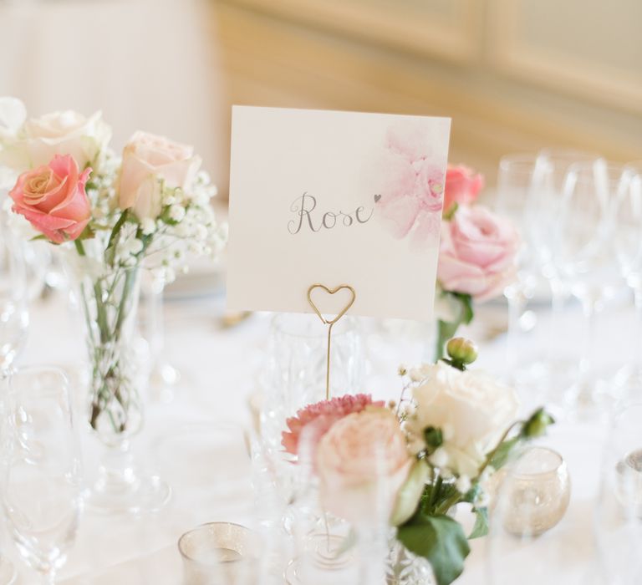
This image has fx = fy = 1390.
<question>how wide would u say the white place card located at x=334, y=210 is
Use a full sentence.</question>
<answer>The physical width of the white place card located at x=334, y=210 comes out to 13.0 centimetres.</answer>
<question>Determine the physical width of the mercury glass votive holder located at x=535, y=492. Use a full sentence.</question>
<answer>The estimated width of the mercury glass votive holder located at x=535, y=492 is 5.8 centimetres.</answer>
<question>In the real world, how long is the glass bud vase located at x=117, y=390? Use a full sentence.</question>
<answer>Measured end to end, the glass bud vase located at x=117, y=390 is approximately 17.1 centimetres.</answer>
